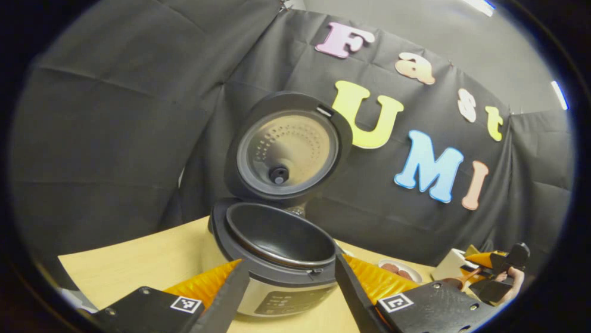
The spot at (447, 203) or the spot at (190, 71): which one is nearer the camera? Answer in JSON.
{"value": "spot at (190, 71)"}
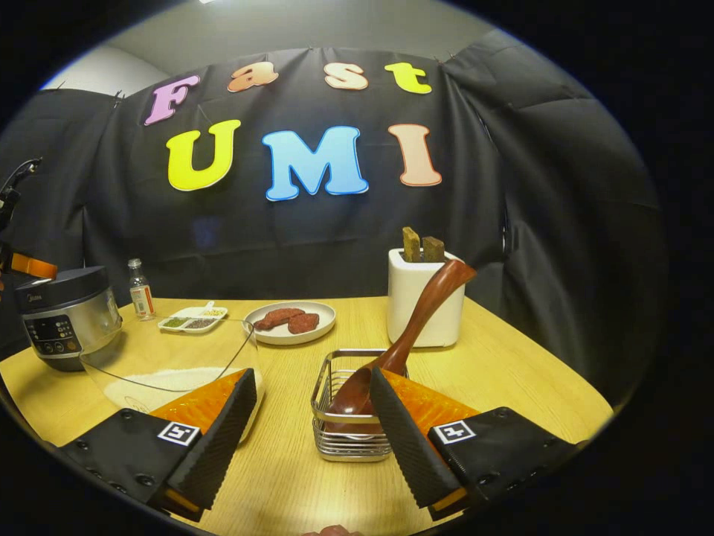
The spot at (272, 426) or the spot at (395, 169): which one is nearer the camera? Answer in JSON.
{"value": "spot at (272, 426)"}
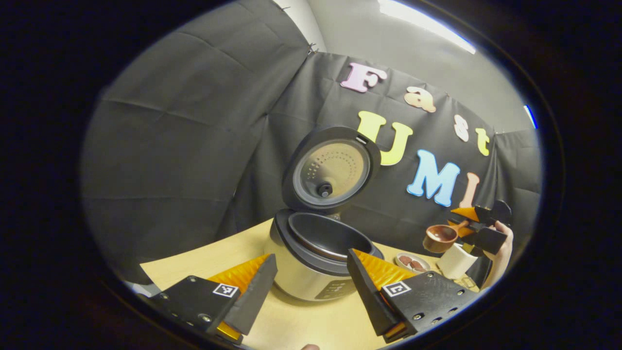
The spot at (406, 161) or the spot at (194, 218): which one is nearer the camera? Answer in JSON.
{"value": "spot at (194, 218)"}
